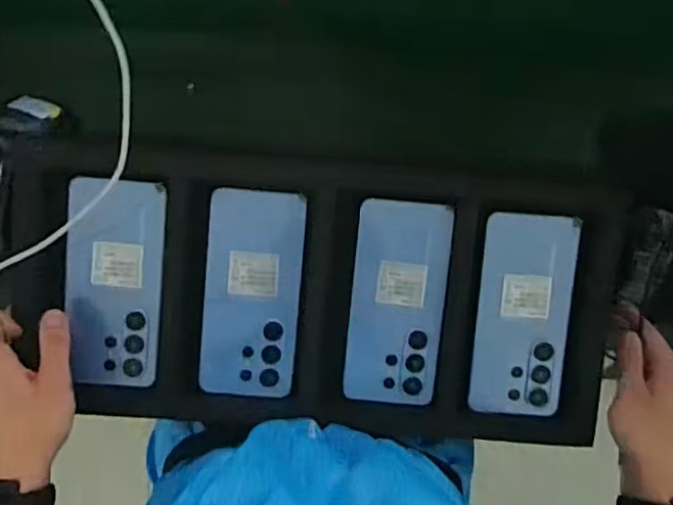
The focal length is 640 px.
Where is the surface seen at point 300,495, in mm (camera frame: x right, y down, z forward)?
(-22, 150, 392)

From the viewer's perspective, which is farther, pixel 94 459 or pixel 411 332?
pixel 94 459

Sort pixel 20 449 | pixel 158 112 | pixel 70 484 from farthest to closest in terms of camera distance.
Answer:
pixel 70 484 > pixel 158 112 > pixel 20 449

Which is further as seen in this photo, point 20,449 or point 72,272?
point 72,272

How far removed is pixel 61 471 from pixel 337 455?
0.690 meters

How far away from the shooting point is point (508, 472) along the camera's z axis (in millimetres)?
890

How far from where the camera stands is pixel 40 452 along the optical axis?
1.453 feet

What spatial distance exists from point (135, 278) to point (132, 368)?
0.246 ft

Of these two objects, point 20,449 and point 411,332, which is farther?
point 411,332

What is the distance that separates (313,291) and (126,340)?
16.0 cm

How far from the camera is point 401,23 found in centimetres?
50.0

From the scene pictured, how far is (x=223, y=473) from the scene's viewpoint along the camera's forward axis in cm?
43.4

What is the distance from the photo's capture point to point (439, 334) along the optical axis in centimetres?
53.0

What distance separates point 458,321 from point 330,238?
0.415 ft

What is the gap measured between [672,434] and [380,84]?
1.161ft

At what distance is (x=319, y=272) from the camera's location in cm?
52.2

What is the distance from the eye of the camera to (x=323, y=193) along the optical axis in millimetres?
518

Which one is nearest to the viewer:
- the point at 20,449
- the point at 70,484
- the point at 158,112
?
the point at 20,449

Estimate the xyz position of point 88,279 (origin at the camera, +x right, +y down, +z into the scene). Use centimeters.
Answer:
(-20.3, 2.2, 51.8)

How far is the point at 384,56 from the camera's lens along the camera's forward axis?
19.98 inches

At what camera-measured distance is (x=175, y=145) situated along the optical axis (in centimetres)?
50.4

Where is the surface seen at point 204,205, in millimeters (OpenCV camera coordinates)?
(-107, -38, 514)

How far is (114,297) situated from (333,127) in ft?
0.747
